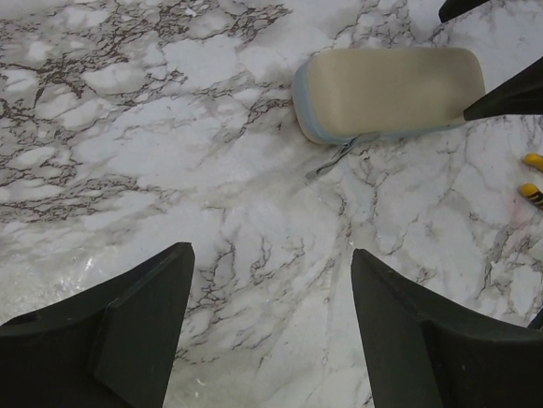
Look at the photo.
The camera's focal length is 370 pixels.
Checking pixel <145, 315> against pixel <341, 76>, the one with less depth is pixel <145, 315>.
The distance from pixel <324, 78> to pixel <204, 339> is 20.0 cm.
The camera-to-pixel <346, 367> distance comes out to 27.5 cm.
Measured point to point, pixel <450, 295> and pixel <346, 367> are 12.6 cm apart.
